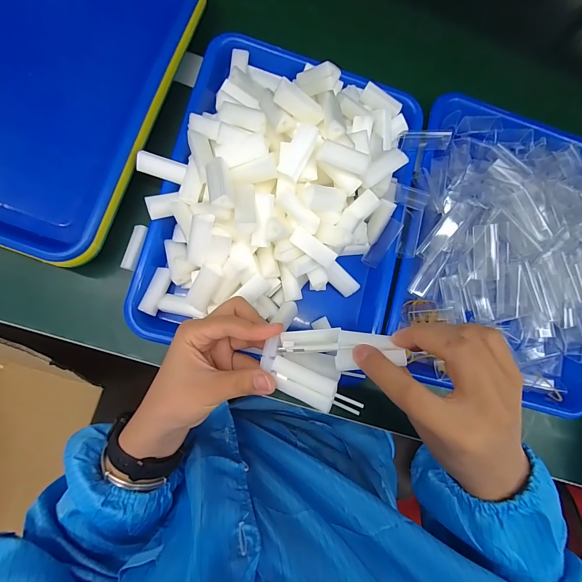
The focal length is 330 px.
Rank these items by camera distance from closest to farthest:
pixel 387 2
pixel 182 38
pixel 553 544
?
pixel 553 544, pixel 182 38, pixel 387 2

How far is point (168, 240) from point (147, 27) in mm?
224

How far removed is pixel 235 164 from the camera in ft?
0.933

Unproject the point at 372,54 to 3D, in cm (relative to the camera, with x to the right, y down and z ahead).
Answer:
(22.2, -64.3, 88.3)

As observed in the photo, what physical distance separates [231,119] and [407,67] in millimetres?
808

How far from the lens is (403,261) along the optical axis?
0.350 meters

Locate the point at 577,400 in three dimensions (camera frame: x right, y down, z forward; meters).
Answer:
(0.318, 0.122, 0.361)

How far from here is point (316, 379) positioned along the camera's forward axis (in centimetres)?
22.2

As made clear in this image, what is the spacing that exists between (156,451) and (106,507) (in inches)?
1.99

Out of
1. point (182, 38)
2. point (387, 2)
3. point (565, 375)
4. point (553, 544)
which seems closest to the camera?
point (553, 544)

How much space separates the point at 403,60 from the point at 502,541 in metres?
1.018

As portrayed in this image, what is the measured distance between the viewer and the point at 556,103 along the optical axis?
62.8cm

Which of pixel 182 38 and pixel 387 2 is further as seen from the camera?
pixel 387 2

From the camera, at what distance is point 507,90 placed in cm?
72.4

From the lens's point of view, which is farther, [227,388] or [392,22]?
[392,22]

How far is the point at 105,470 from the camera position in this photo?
0.264 m

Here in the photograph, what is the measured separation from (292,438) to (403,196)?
302 millimetres

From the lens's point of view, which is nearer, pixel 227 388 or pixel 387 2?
pixel 227 388

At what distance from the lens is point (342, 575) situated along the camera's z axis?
8.89 inches

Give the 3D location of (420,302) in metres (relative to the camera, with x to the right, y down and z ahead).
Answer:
(0.146, 0.013, 0.368)

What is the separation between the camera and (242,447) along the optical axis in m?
0.360

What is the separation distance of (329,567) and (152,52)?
474 millimetres

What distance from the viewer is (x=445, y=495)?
0.802ft
